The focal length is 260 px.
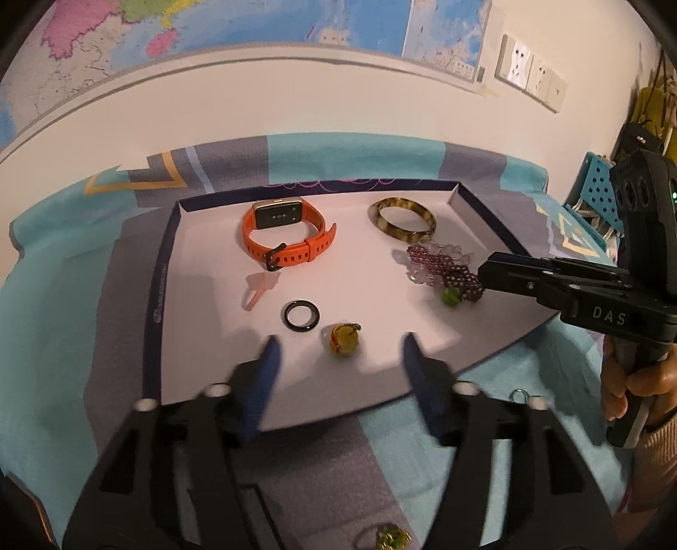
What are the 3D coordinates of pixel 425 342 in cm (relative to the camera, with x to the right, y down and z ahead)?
(5.5, 4.6, 16.0)

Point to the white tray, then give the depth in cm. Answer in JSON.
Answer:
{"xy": [203, 296], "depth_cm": 16.0}

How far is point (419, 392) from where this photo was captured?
79 mm

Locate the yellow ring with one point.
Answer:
[344,339]

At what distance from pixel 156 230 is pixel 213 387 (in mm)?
193

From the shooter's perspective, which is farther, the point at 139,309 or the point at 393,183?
the point at 393,183

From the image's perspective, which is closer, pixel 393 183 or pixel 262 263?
pixel 262 263

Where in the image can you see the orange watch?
(288, 237)

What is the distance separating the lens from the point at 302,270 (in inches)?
7.40

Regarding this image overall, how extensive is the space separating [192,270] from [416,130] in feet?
1.08

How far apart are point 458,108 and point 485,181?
0.500ft

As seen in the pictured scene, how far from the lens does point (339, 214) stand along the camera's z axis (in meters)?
0.24

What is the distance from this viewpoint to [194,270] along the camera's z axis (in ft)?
0.57

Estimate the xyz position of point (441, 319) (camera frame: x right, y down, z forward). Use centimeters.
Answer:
(7.2, 3.3, 17.4)

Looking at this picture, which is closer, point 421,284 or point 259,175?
point 421,284

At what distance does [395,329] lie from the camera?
0.16 meters

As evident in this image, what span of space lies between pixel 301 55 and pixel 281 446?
1.105 ft

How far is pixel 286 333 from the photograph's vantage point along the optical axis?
153 mm

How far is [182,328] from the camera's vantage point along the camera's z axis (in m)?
0.14

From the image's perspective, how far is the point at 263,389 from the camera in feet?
0.28
